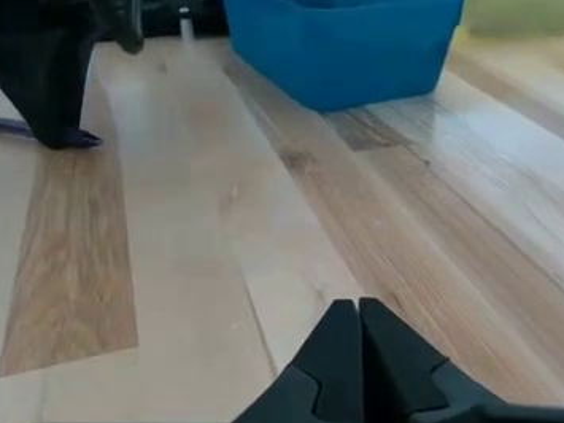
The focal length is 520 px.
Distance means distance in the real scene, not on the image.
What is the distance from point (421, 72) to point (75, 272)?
271 millimetres

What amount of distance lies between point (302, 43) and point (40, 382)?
0.820 feet

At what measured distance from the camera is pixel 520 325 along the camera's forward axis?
18.7 centimetres

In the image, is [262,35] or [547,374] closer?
[547,374]

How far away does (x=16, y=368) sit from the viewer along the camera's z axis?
176mm

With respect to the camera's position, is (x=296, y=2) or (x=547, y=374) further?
(x=296, y=2)

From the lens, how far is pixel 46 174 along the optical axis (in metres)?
0.290

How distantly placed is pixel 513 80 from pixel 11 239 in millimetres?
368

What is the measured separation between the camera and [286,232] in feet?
0.785

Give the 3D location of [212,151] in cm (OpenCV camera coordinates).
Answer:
(-4.1, -3.5, 31.0)

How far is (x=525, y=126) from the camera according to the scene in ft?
1.095

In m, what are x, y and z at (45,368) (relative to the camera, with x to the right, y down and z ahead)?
(-0.080, 0.053, 0.175)

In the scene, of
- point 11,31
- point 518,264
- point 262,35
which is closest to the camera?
point 518,264

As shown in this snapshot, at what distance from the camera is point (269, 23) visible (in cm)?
37.6

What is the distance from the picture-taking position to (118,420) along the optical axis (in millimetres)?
157

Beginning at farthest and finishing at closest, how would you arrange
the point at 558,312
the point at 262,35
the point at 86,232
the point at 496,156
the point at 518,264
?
the point at 262,35, the point at 496,156, the point at 86,232, the point at 518,264, the point at 558,312

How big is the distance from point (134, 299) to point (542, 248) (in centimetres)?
17.6

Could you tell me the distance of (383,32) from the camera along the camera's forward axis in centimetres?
34.0

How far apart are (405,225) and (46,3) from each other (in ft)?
0.683

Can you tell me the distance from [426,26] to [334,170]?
0.448 ft

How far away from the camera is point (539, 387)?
0.163 metres

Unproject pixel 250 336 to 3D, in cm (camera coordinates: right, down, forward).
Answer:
(-1.1, 4.5, 18.6)

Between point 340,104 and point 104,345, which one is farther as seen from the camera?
point 340,104
